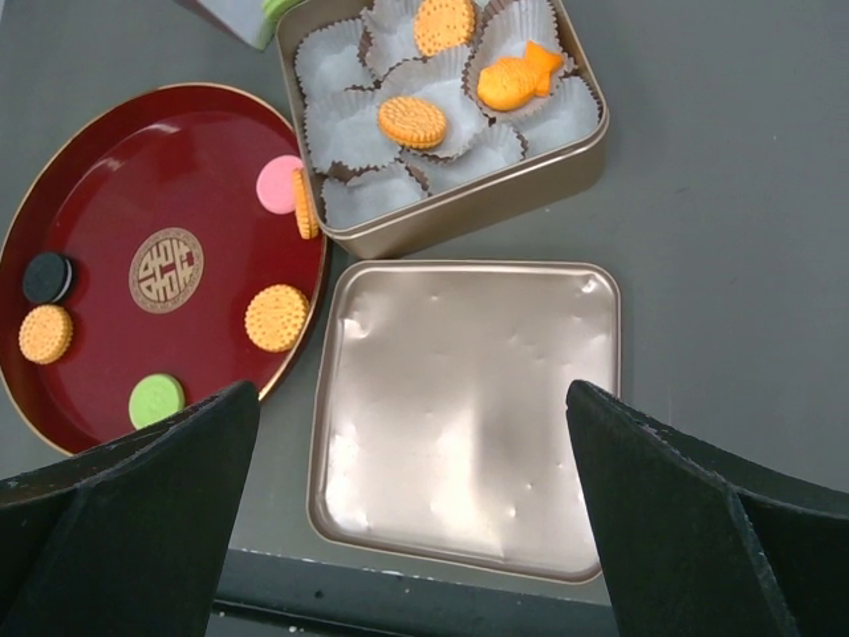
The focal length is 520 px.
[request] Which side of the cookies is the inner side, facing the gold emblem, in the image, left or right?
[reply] Left.
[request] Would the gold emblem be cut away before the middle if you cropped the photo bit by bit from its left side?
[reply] Yes.
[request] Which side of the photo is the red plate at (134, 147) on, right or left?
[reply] Left.
